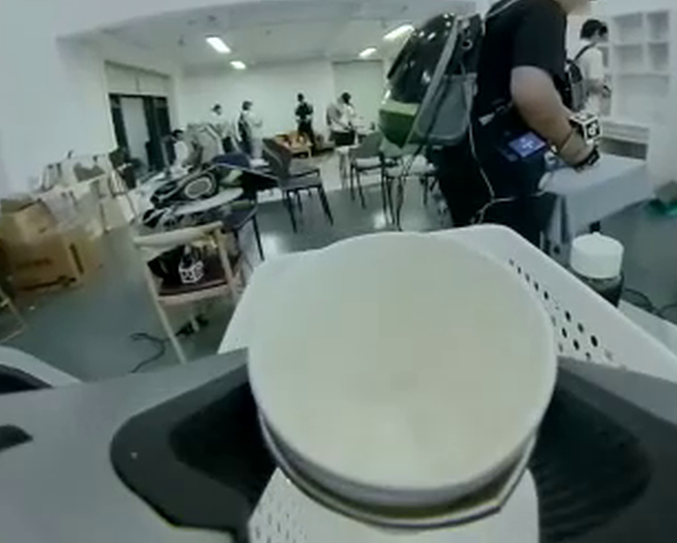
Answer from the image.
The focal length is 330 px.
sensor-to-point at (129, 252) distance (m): 3.08
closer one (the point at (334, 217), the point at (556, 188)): point at (556, 188)
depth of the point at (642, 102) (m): 2.01
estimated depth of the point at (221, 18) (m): 3.37
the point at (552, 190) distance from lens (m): 0.94
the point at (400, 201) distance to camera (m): 3.23
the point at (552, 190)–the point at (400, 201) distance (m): 2.33
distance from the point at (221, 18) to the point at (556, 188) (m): 4.32
